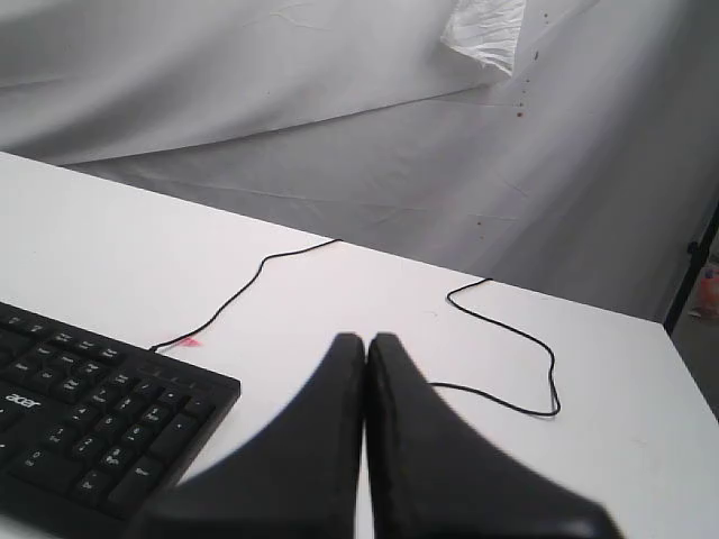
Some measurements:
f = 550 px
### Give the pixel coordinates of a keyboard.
(101,422)

